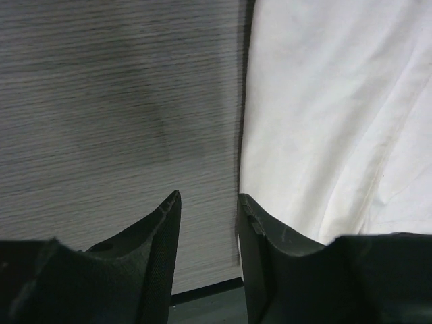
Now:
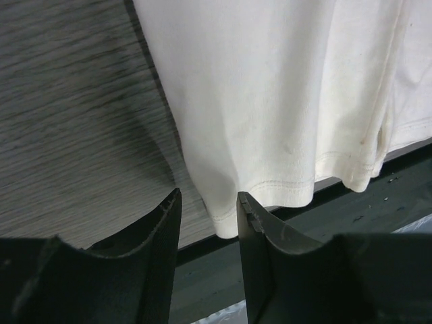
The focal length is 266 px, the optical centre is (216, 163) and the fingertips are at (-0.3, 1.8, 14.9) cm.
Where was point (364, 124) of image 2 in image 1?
[349, 226]
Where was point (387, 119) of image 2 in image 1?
[364, 225]
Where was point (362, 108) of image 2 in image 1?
[349, 217]
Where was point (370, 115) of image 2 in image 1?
[354, 222]
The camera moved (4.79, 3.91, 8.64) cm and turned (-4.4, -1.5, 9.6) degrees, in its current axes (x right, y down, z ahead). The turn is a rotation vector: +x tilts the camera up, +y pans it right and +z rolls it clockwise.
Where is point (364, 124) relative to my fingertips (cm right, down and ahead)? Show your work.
Same point in image 1: (349, 226)
Lens distortion: small
Corrected for the turn = (349, 226) rotated by (4.4, 1.5, -9.6) degrees = (363, 182)
Parallax in y = 182 − 124 = 58 px
Pixels from centre = 182 − 163 = 19 px
Depth = (focal length × move down − pixels from centre × move ahead) / parallax = (266 × 3.91 − 19 × 8.64) / 58 = (1040.06 − 164.16) / 58 = 875.9 / 58 = 15.1 cm
Right of the camera = (x − centre x) × depth / focal length = (364 − 216) × 15.1 / 266 = 8.4 cm
Down from the camera = (y − centre y) × depth / focal length = (124 − 163) × 15.1 / 266 = -2.2 cm
From the fingertips = (right, down, depth) − fingertips = (8.4, -2.2, 15.1) − (-0.3, 1.8, 14.9) = (8.7, -4.0, 0.2) cm
Is that point where the fingertips would close? no
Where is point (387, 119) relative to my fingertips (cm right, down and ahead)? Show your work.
Same point in image 1: (364, 225)
Lens distortion: small
Corrected for the turn = (364, 225) rotated by (4.4, 1.5, -9.6) degrees = (378, 179)
Parallax in y = 179 − 119 = 60 px
Pixels from centre = 179 − 163 = 16 px
Depth = (focal length × move down − pixels from centre × move ahead) / parallax = (266 × 3.91 − 16 × 8.64) / 60 = (1040.06 − 138.24) / 60 = 901.82 / 60 = 15.0 cm
Right of the camera ≈ 9.8 cm
Down from the camera ≈ -2.5 cm
From the fingertips = (right, down, depth) − fingertips = (9.8, -2.5, 15.0) − (-0.3, 1.8, 14.9) = (10.1, -4.3, 0.1) cm
Is that point where the fingertips would close? no
